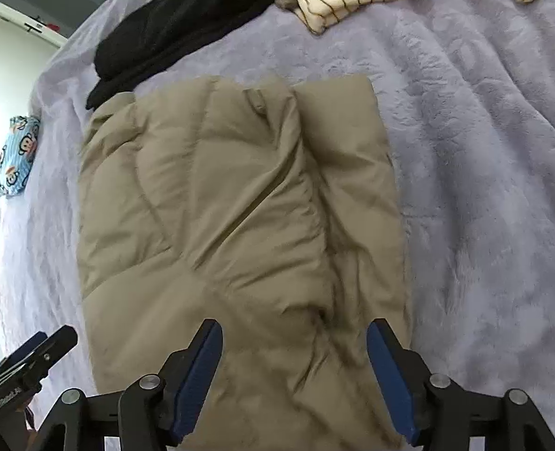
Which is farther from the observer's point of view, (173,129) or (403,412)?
(173,129)

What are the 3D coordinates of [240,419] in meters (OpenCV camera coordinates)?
(-0.023, 0.110, 0.135)

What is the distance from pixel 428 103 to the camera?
0.210 meters

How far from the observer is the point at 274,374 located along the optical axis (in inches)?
5.61

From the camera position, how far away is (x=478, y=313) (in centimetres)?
16.2

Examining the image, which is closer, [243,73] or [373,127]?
[373,127]

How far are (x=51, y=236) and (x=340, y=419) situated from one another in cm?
58.9

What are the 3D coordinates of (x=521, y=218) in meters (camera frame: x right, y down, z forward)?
(0.182, -0.010, 0.157)

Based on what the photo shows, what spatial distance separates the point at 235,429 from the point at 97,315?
0.129m

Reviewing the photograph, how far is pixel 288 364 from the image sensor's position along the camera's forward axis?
0.474 ft

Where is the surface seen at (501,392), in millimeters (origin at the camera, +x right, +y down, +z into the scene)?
(167, 121, 136)

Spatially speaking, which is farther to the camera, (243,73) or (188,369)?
(243,73)

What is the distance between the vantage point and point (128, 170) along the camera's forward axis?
193 millimetres

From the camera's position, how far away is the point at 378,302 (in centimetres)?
14.6

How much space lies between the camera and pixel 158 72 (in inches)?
15.62

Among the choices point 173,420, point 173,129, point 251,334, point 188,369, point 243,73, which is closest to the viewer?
point 173,420

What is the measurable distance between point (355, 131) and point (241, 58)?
0.223 meters

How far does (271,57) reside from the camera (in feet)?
0.961

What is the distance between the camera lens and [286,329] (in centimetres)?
14.7

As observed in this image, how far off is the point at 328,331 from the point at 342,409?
0.154 feet

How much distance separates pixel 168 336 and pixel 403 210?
18.4 centimetres

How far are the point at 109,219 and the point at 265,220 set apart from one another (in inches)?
4.77

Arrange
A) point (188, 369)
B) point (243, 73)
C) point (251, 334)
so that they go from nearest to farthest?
point (188, 369) → point (251, 334) → point (243, 73)
